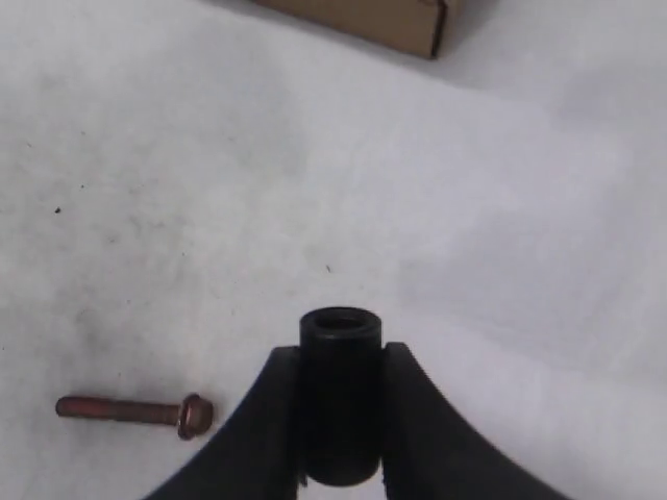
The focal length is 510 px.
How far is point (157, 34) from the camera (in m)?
0.270
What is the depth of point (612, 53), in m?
0.241
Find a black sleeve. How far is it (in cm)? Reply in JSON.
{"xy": [339, 406], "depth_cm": 10.2}
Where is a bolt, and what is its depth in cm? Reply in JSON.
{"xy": [134, 410], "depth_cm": 23.8}
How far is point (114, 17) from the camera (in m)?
0.273
